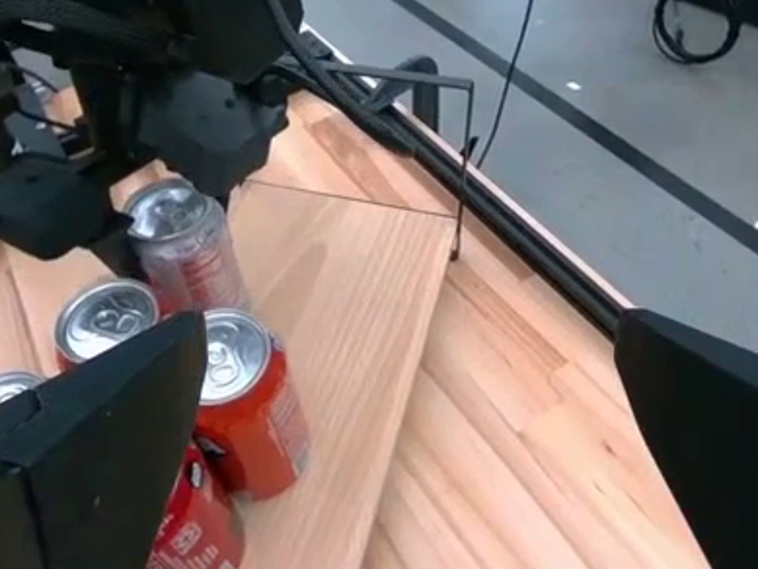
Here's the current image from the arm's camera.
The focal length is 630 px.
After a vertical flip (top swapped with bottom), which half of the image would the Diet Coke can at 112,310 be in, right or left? left
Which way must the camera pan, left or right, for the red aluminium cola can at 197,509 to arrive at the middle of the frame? left
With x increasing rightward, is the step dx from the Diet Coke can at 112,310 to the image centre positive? yes
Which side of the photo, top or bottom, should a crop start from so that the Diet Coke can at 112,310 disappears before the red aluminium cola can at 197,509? top
